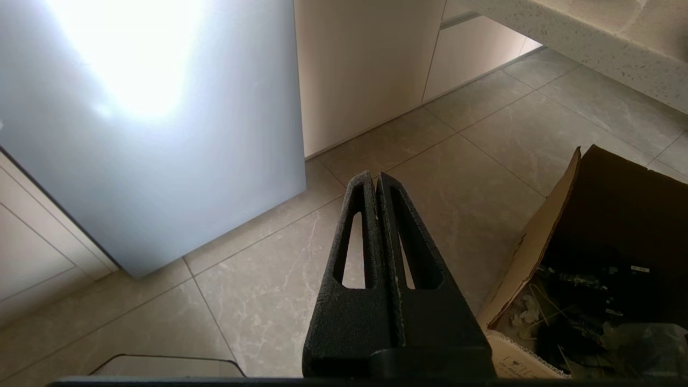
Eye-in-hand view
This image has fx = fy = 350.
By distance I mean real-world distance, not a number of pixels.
Measured point to point, the spot at pixel 28,306 and the spot at pixel 492,84 are two hundred eleven centimetres apart.
Measured point to point, the spot at pixel 272,282 and the spot at pixel 228,228 are twenty-four centimetres apart.
Measured point to point, the spot at pixel 576,322 and the spot at pixel 257,151 are one hundred six centimetres apart.
Of the pair the spot at pixel 492,84 and the spot at pixel 257,151, the one farther out is the spot at pixel 492,84.
Relative to the camera, the spot at pixel 272,282 sits at a depth of one hundred ten centimetres.
